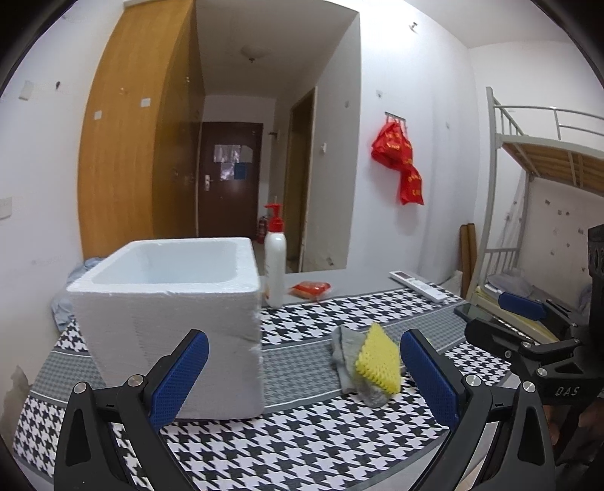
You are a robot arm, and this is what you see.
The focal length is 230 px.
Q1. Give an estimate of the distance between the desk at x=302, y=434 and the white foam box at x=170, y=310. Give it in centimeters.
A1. 18.1 centimeters.

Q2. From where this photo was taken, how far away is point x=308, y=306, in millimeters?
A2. 468 millimeters.

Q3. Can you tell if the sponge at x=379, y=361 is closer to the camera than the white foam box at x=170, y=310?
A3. Nope.

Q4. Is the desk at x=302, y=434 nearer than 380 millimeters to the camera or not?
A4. Yep.

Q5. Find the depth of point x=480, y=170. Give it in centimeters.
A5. 180.3 centimeters.

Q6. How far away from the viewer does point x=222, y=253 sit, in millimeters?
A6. 295 millimeters.

